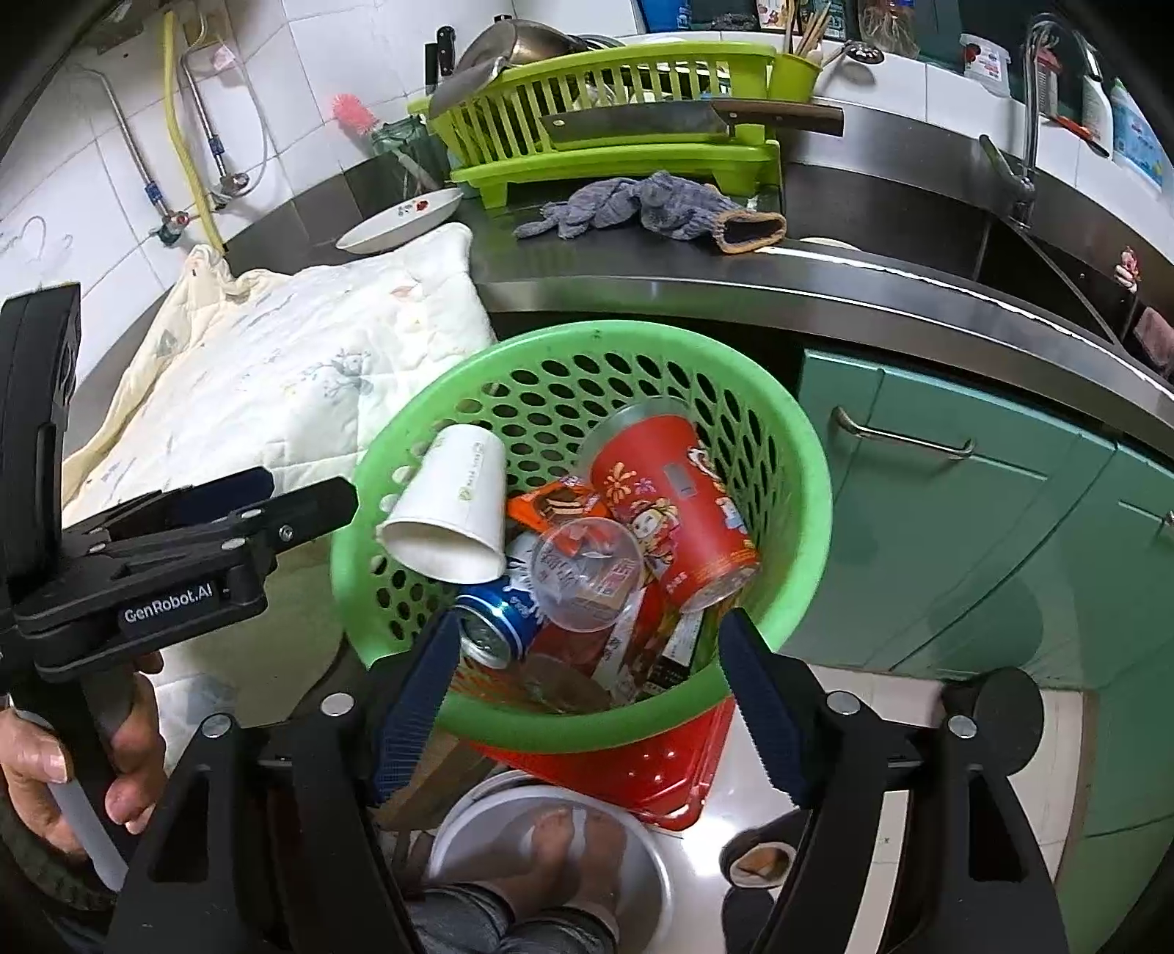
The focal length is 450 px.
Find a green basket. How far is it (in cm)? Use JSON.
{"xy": [540, 389], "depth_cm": 33.2}
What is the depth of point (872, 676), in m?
0.728
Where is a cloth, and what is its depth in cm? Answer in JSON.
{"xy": [674, 207], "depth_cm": 29.3}
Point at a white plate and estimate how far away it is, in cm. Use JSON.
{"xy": [389, 233], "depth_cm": 42.8}
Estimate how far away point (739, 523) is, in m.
0.245
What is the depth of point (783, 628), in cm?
15.8
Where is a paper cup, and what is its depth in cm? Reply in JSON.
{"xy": [446, 525], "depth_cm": 22.9}
